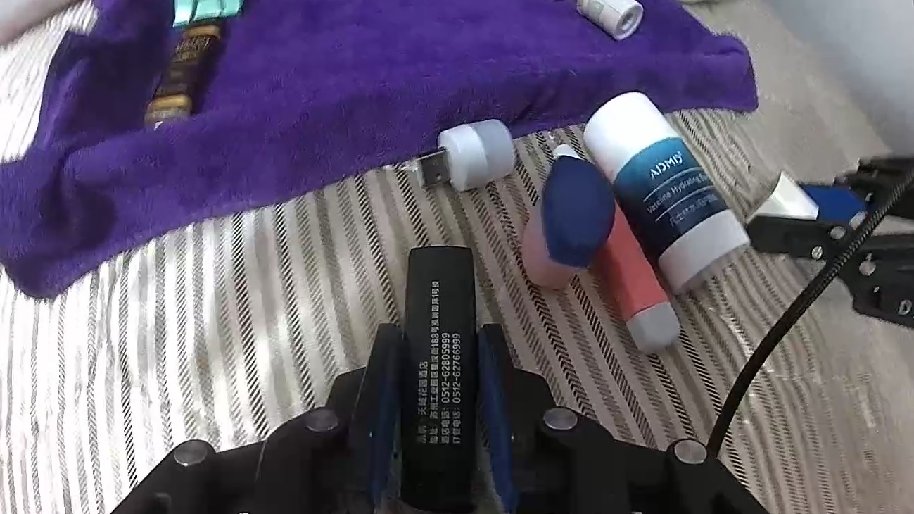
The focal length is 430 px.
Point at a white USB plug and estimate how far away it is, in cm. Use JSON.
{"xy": [473, 164], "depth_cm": 14.8}
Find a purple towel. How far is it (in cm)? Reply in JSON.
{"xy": [374, 48], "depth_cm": 19.8}
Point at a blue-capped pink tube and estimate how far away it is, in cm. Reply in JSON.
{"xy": [587, 232], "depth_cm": 11.8}
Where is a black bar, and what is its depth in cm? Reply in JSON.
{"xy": [437, 358], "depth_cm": 11.2}
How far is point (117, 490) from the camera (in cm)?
8.7
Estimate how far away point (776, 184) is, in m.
0.158
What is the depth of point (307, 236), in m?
0.145
